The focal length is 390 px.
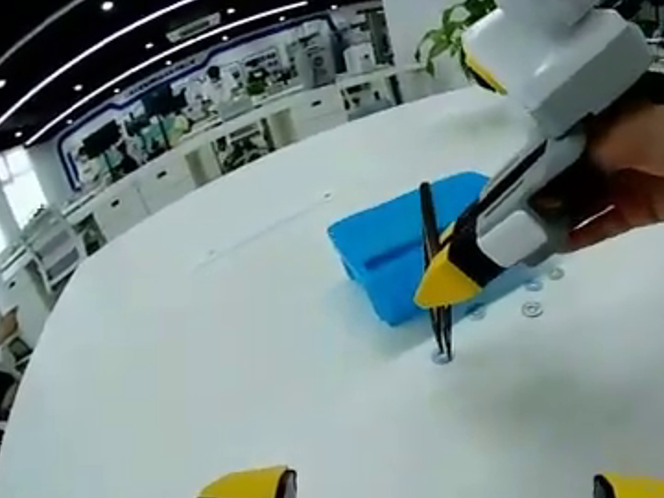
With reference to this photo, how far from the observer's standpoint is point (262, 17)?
4886 millimetres

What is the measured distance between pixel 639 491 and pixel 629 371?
15.5 centimetres

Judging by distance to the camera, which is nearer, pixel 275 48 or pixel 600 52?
pixel 600 52

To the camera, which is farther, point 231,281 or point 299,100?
point 299,100

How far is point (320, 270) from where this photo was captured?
0.42m

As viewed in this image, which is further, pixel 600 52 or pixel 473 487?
pixel 473 487

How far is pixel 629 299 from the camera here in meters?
0.23

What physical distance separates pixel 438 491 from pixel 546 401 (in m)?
0.09

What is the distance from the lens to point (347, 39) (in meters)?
5.16

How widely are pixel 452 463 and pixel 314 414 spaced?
106mm

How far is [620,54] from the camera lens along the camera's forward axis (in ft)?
0.35

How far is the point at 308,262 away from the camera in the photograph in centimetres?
44.5

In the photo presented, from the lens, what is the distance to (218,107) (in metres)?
4.53

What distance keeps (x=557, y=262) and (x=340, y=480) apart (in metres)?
0.25

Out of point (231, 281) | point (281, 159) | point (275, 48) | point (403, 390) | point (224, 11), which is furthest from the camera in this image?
point (275, 48)

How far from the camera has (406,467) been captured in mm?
194

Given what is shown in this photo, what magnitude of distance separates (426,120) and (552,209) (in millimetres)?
785

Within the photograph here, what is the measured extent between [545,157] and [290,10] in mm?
5917

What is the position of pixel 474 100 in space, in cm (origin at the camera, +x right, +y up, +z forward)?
(36.2, 41.1, 94.8)

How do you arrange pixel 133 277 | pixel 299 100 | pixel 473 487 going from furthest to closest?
1. pixel 299 100
2. pixel 133 277
3. pixel 473 487

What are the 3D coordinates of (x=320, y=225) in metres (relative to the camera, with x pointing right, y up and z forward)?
(-0.017, 0.031, 0.526)

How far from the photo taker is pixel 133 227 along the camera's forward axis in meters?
1.01

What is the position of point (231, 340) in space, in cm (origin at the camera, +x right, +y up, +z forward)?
(-10.3, -8.6, 37.0)
